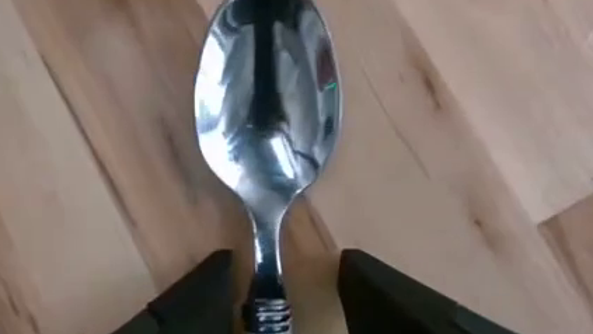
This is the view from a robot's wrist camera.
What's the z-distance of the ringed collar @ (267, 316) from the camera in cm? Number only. 9.7
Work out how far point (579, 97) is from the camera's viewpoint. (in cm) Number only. 11.6
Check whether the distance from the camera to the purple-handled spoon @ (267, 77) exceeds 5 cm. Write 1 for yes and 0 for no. 1
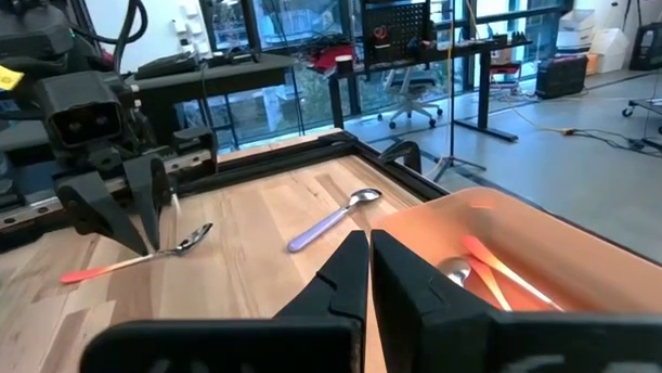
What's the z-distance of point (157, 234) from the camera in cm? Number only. 26.9
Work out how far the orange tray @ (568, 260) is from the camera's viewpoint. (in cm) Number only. 26.6
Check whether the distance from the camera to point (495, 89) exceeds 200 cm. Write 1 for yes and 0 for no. 1
